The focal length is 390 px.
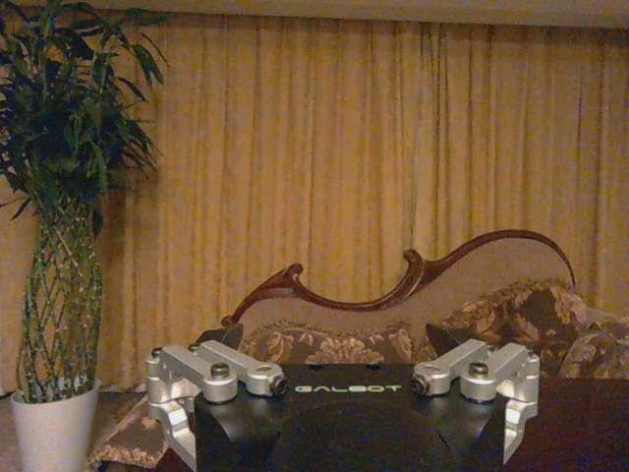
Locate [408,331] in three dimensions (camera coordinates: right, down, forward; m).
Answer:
(0.399, 0.394, 1.669)

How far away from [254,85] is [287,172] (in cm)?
56.6

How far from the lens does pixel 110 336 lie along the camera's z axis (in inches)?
91.98

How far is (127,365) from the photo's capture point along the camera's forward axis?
7.719 feet

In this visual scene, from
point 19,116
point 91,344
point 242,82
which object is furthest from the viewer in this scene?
point 242,82

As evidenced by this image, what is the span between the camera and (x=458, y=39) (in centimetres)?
239.1

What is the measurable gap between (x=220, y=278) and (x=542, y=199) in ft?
6.79

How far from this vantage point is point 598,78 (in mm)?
2425

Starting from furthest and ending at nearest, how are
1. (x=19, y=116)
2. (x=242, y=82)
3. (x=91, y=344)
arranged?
(x=242, y=82) > (x=91, y=344) > (x=19, y=116)

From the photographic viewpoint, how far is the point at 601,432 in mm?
494

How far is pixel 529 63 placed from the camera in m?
2.41

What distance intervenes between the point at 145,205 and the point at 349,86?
1.43 meters

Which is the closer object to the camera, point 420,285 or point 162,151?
point 420,285

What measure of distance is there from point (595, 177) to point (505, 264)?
3.878 feet

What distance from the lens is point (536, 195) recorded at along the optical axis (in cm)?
241.8

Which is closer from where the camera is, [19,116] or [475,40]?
[19,116]

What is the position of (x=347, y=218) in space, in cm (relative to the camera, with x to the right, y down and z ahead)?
(19.3, -13.5, 238.4)

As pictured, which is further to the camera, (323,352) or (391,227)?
(391,227)

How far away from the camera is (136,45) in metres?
1.80

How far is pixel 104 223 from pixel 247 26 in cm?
147.2

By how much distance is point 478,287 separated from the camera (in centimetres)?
175.9

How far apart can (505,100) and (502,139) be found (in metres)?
0.24

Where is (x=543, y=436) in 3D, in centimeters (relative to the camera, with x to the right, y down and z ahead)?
(28.4, 24.4, 47.9)
